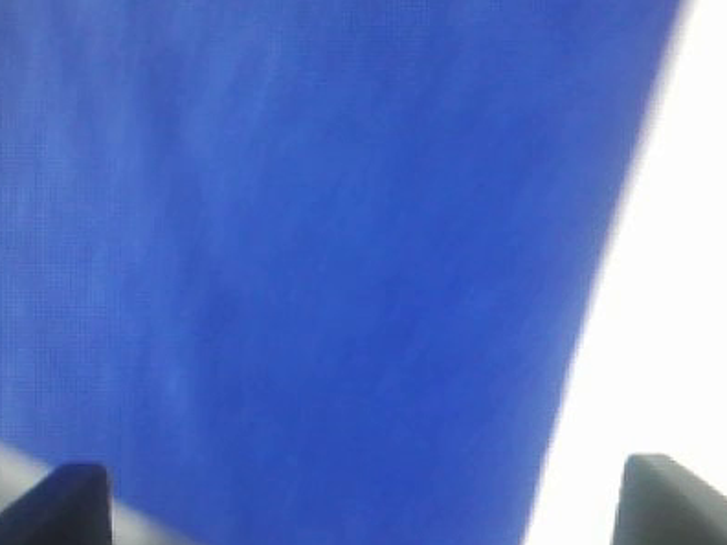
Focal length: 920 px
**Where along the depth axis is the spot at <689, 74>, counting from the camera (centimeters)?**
19.3

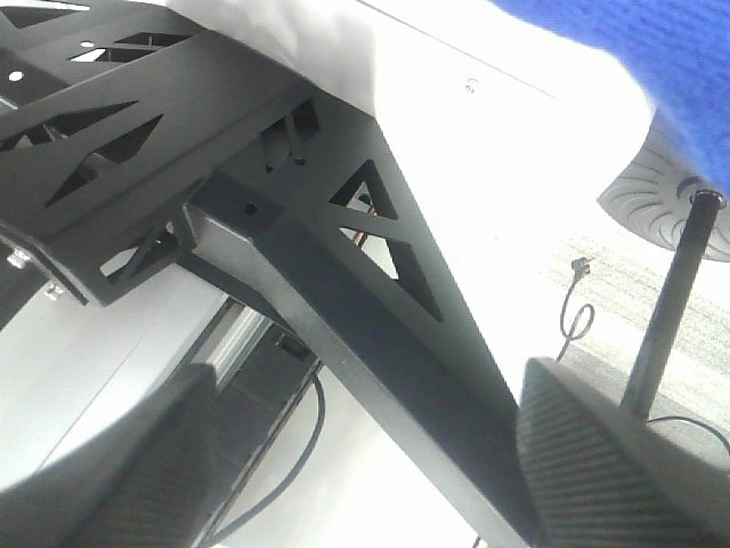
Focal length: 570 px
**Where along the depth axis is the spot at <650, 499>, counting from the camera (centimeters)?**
7.3

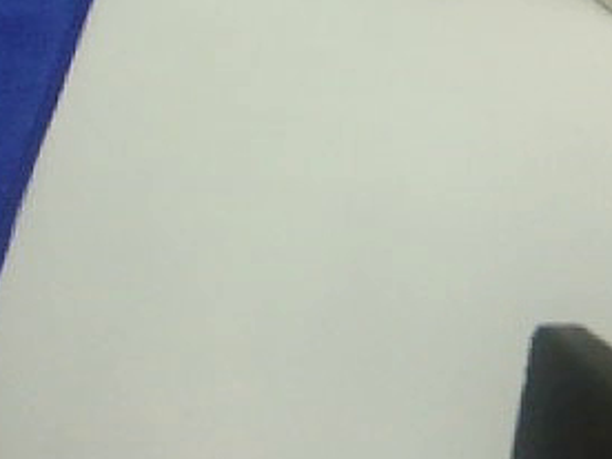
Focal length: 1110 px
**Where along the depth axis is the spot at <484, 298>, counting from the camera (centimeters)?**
34.8

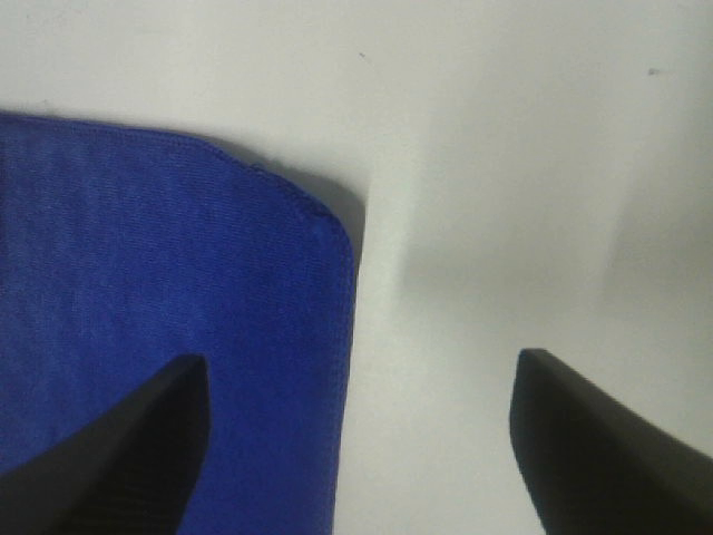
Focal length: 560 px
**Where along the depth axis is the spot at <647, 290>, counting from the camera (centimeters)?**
13.9

